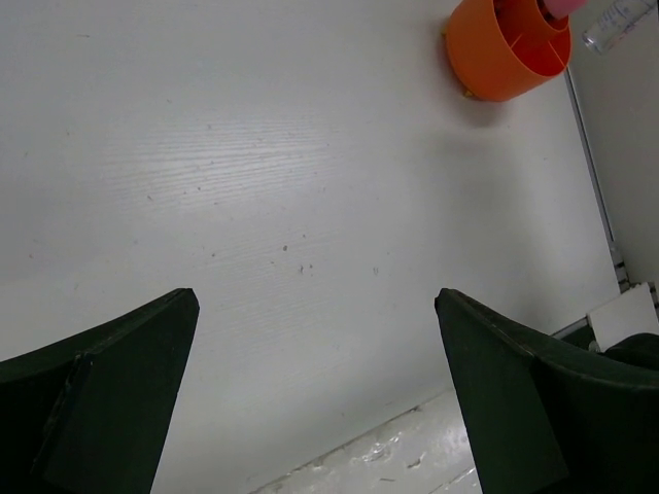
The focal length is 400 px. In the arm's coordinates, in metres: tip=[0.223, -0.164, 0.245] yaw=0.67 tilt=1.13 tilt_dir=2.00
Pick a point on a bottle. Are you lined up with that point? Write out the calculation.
Bottle: pixel (616, 23)
Going straight down, the gripper lands at: (205, 313)
Error right in the picture ≈ 0.333 m
Error up in the picture ≈ 0.272 m
Picture right, in the arm's axes = (cos(yaw), sin(yaw)) = (cos(0.67), sin(0.67)) = (0.784, 0.621)
Picture up, in the arm's axes = (-sin(yaw), cos(yaw)) = (-0.621, 0.784)
Move = error right * picture right + error up * picture up = 0.333 * (0.784, 0.621) + 0.272 * (-0.621, 0.784) = (0.092, 0.420) m
Goal = tip + move = (0.223, -0.164) + (0.092, 0.420) = (0.315, 0.256) m
Length of the move = sqrt(0.092^2 + 0.420^2) = 0.430 m
Lined up (within 0.02 m)? 0.430 >= 0.02, so no
